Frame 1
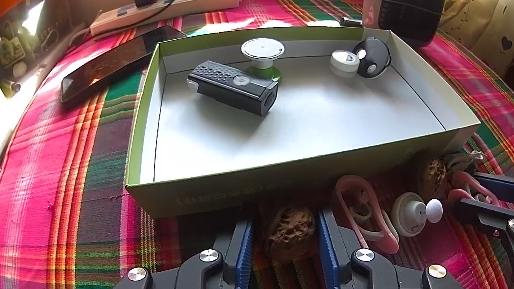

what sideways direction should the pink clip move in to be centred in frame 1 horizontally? Left
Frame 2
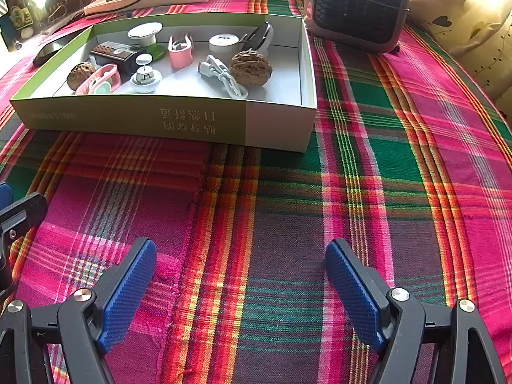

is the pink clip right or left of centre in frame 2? Left
